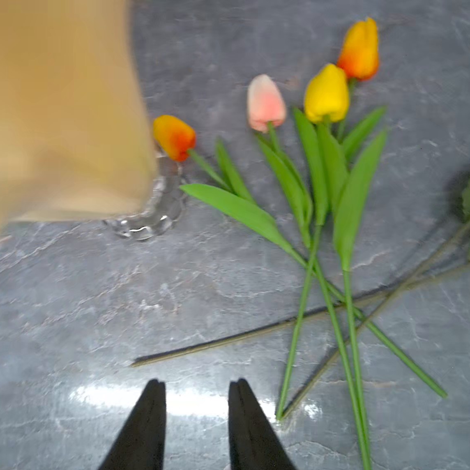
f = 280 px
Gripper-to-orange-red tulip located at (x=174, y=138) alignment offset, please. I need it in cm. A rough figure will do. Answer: 2 cm left, 5 cm up
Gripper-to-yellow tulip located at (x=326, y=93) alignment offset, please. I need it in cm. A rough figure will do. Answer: 11 cm right, 9 cm up
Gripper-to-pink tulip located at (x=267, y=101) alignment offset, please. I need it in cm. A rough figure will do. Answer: 6 cm right, 8 cm up
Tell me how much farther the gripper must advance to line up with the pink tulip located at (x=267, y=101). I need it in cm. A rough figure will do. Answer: around 21 cm
